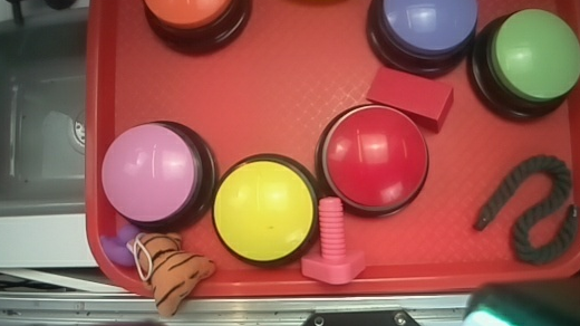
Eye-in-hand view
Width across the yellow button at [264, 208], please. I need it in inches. Approximately 3.0 in
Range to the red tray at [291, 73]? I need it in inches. Approximately 11.5 in
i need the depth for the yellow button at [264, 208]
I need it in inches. Approximately 10.3 in
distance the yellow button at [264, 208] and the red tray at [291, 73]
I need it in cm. Approximately 11.4 cm
